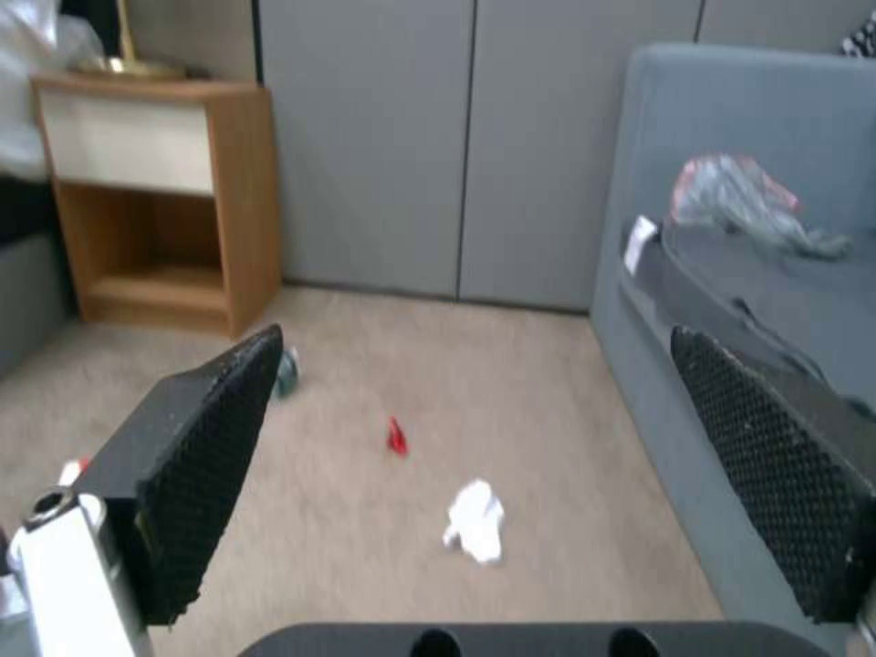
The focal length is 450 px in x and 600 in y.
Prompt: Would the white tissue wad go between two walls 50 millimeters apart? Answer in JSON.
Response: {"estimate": false}

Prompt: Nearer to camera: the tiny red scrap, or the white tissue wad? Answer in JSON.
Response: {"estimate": "white tissue wad"}

